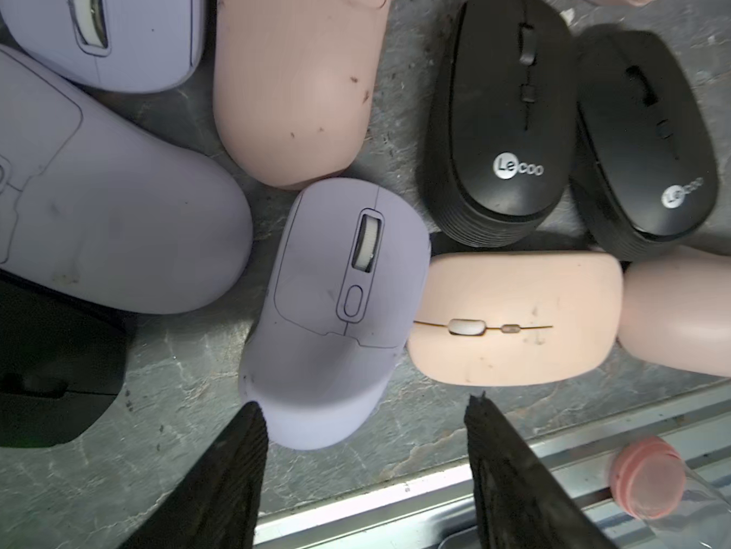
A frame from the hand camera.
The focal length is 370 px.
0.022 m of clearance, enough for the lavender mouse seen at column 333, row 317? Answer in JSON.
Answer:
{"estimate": false}
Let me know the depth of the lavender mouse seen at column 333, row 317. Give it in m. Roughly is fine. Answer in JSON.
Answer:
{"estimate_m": 0.13}
